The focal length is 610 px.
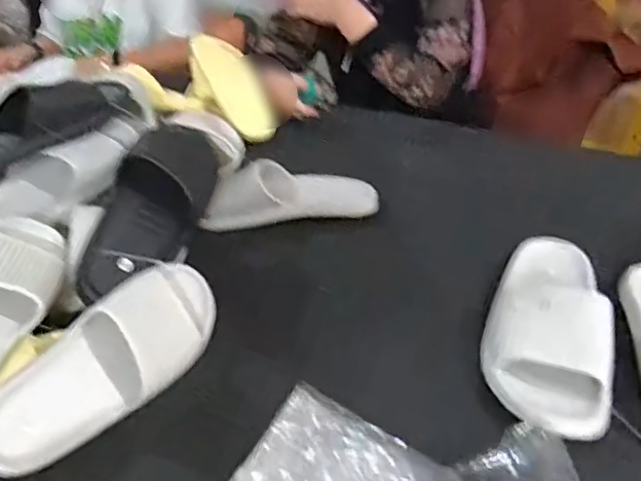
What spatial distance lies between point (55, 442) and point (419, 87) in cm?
85.5

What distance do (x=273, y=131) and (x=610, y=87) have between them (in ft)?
2.770

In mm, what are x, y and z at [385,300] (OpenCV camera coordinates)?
(82, 76, 774)

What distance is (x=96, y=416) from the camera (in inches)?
22.03

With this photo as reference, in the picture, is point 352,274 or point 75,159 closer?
point 75,159

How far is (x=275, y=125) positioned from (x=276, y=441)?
72.2 centimetres

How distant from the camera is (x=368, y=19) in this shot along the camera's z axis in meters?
1.057

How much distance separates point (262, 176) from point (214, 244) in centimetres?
11.6

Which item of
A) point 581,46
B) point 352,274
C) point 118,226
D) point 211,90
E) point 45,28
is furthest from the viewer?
point 45,28

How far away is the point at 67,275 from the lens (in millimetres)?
652

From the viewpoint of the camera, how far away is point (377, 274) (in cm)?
80.2

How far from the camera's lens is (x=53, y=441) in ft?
1.780

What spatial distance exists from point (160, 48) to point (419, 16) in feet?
2.279

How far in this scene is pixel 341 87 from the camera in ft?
4.558

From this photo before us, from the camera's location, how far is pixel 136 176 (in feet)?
2.152

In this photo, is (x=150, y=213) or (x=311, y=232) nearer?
(x=150, y=213)

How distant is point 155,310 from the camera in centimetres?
60.3

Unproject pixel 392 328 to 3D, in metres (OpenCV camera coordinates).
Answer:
(0.088, 0.107, 0.743)

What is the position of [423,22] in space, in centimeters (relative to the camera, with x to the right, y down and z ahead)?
(19.7, -41.8, 117.3)

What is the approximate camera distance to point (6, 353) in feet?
1.872

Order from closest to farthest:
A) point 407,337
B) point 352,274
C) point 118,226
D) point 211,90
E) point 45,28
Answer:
point 118,226 → point 407,337 → point 352,274 → point 211,90 → point 45,28

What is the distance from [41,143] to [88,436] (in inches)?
13.85

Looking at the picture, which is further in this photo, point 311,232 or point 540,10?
point 540,10
